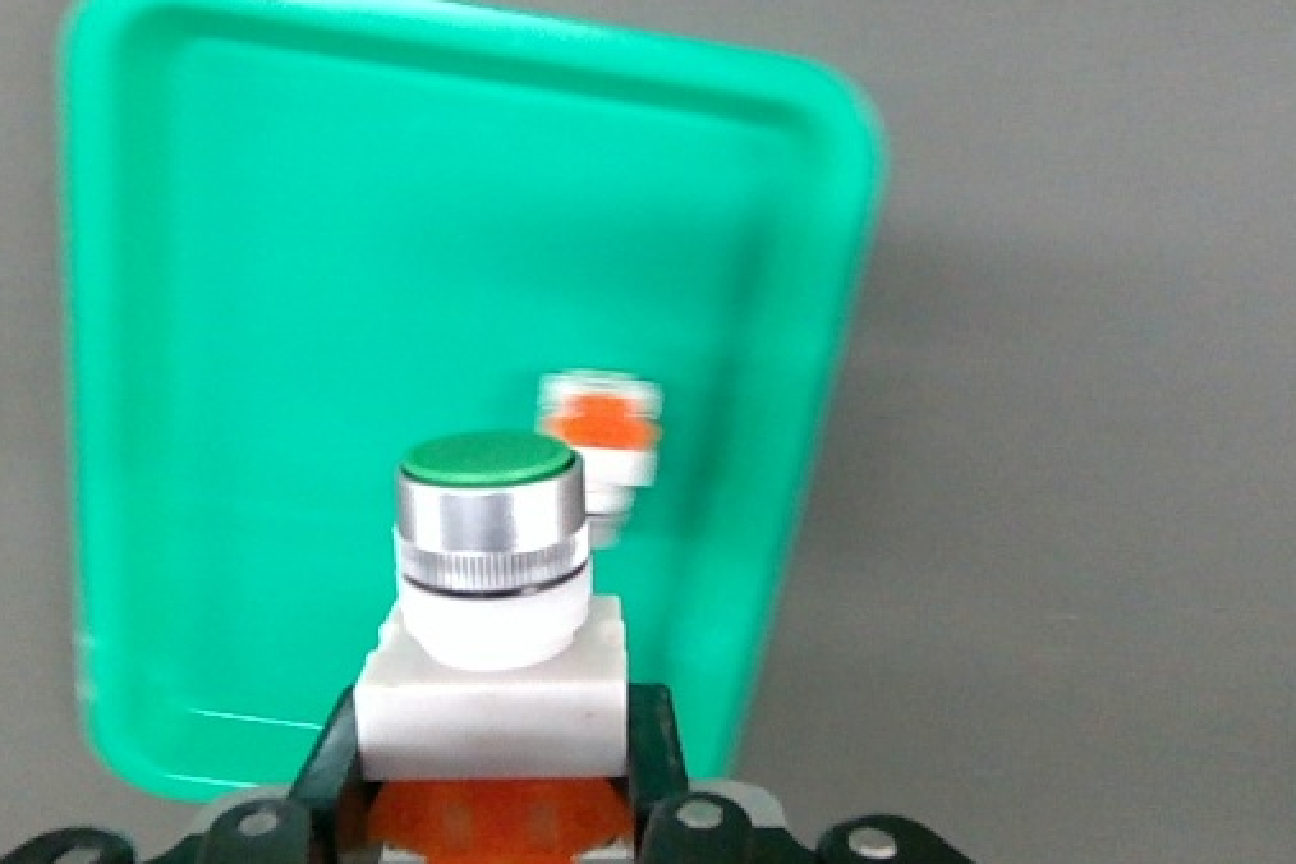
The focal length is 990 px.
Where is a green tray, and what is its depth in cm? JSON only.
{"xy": [361, 208], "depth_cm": 35.4}
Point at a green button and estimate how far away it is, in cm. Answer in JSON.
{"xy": [469, 461], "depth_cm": 14.5}
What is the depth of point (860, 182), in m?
0.32
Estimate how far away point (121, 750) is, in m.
0.41
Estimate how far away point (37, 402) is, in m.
0.38
